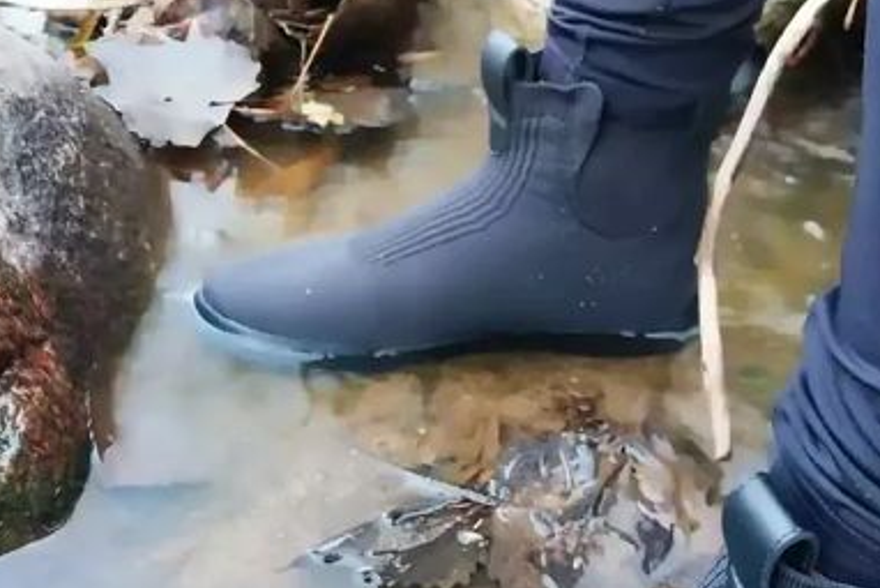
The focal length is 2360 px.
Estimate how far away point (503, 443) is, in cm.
122.3
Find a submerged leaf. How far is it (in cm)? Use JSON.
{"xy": [176, 84], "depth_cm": 147.5}
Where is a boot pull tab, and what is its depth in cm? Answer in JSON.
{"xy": [756, 559], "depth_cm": 92.8}
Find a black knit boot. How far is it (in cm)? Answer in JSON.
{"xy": [501, 243], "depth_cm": 126.1}
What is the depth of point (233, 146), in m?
1.465
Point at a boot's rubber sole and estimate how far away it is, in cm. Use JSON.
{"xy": [411, 356], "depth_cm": 128.7}
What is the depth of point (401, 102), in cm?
154.3
